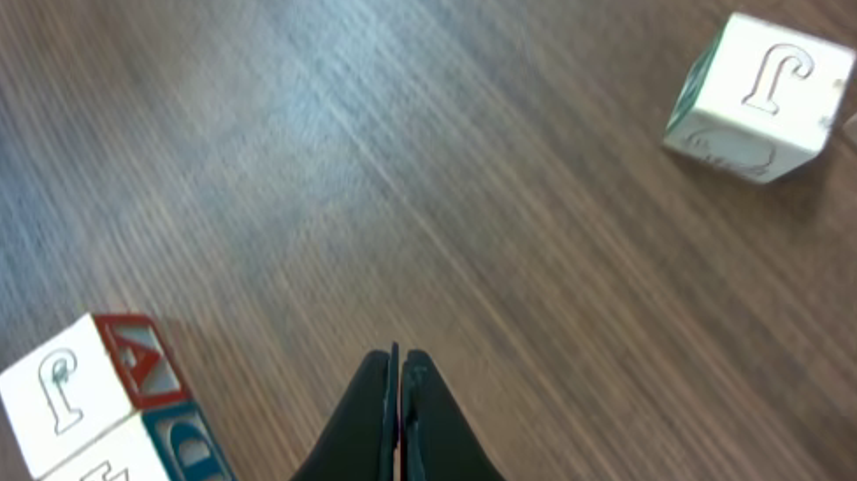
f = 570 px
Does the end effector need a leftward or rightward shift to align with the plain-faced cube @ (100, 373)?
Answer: Relative to the gripper, the plain-faced cube @ (100, 373) is on the left.
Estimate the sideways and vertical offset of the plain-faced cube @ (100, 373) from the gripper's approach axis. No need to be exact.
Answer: In the gripper's frame, pointing the fingers straight at the plain-faced cube @ (100, 373) calls for a shift of 8 centimetres left and 4 centimetres down.
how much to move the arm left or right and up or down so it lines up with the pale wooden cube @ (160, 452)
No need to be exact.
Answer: Aligning the claw with the pale wooden cube @ (160, 452) in the gripper frame takes 6 centimetres left and 5 centimetres down.
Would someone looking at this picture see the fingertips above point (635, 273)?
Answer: No.
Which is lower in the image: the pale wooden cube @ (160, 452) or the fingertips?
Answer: In the image, the pale wooden cube @ (160, 452) appears lower than the fingertips.
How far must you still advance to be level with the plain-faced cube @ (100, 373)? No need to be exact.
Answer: The axial distance from the jaws to the plain-faced cube @ (100, 373) is 4 centimetres.
